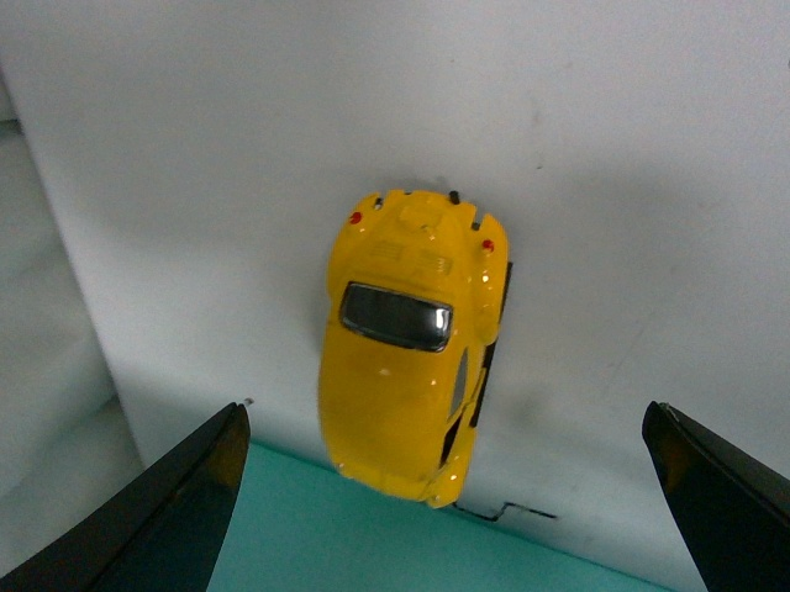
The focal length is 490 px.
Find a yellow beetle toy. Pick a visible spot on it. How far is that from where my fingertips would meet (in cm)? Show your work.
Where the fingertips would meet: at (437, 407), depth ~ 10.2 cm
Yellow beetle toy: at (410, 344), depth ~ 10.5 cm
Forward = object depth - fingertip depth = 10.5 - 10.2 = 0.3 cm
Right of the fingertips ~ -0.6 cm
Down from the fingertips ~ -1.2 cm
Distance = sqrt(forward**2 + right**2 + down**2) = sqrt(0.3**2 + (-0.6)**2 + (-1.2)**2) = 1.4 cm
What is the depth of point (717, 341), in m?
0.122
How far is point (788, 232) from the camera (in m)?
0.105
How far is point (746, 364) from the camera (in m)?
0.123
